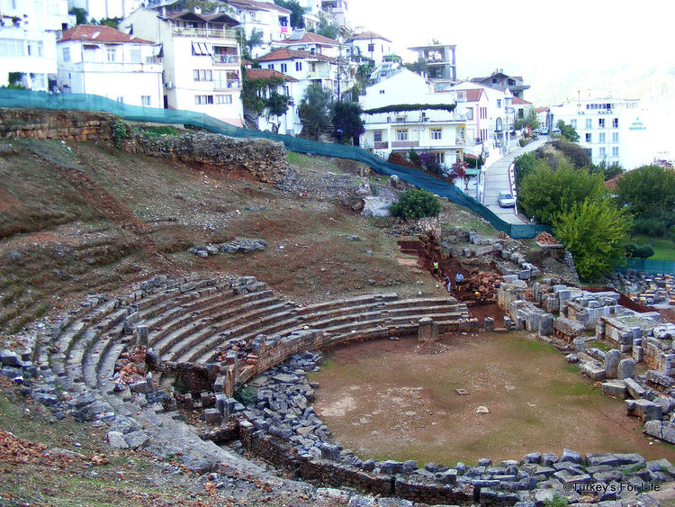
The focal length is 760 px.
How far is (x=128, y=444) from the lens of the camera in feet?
47.1

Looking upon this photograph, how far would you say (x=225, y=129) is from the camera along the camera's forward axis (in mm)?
39406

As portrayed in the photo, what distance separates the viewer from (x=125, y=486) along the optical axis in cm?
1225

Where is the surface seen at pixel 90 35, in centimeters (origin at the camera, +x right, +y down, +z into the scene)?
(-1365, -1204, 4212)

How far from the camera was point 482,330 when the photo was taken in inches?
1102

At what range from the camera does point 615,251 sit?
38219 mm

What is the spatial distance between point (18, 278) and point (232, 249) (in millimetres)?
8740

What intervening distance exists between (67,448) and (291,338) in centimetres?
1164

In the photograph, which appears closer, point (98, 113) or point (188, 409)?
point (188, 409)

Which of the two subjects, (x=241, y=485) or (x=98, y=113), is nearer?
(x=241, y=485)

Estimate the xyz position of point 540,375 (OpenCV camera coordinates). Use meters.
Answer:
(6.25, 3.74, 23.47)

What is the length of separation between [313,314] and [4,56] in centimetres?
2276

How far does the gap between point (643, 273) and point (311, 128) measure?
22.6m

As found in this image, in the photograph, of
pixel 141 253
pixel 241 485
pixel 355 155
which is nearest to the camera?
pixel 241 485

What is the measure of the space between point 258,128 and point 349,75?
15.5 metres

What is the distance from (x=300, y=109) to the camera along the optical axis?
5050 centimetres

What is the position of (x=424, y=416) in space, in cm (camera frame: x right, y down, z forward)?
(231, 433, 2027)

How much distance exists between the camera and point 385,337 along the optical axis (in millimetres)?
27062

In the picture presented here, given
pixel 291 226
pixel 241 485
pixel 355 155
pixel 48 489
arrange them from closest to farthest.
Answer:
pixel 48 489 < pixel 241 485 < pixel 291 226 < pixel 355 155

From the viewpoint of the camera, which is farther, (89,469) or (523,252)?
(523,252)

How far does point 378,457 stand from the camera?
58.9 feet

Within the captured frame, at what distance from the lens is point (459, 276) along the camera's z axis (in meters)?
32.1

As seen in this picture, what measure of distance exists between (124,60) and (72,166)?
1550 centimetres
